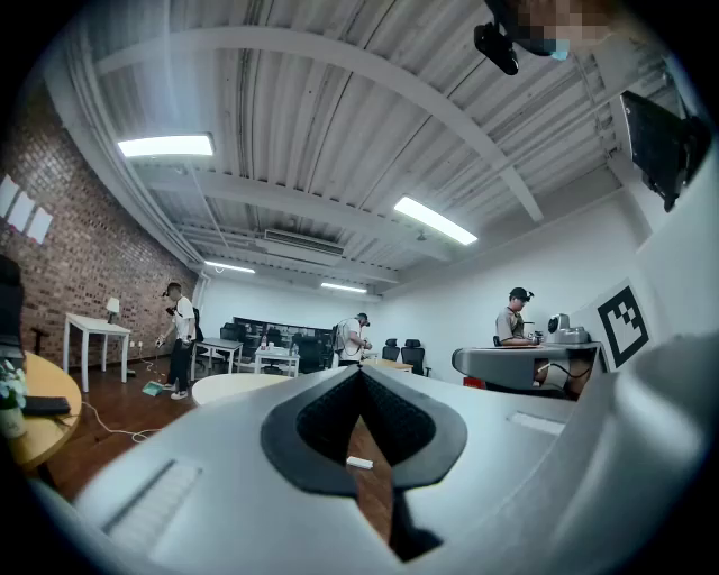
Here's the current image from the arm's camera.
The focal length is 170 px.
[request] How far back from the lens is the surface at (282, 145)? Reply in plain English.
[reply] Somewhere near 1.44 m.
[request] Depth estimate for the surface at (371, 252), please. Reply in plain English.
[reply] About 3.70 m.
[request] What distance separates the surface at (370, 233) from the camera? Reply in plain English.
[reply] Maybe 2.46 m.
[request] camera to the surface at (343, 166) distance pls
Reply in plain English.
[reply] It's about 1.73 m away.
[request] how far away is the surface at (500, 166) from the surface at (289, 304)
Reply in plain English.
[reply] roughly 5.54 m
[request] Depth to the surface at (289, 304), please. Reply in plain English.
[reply] Looks like 5.04 m.
[request] Is the surface at (476, 271) less than 2 m away from where the picture was taken? (Y/N)
[reply] N
[request] Distance of the surface at (476, 271) relative to the surface at (343, 166)? Reply in plain English.
[reply] Around 2.71 m.
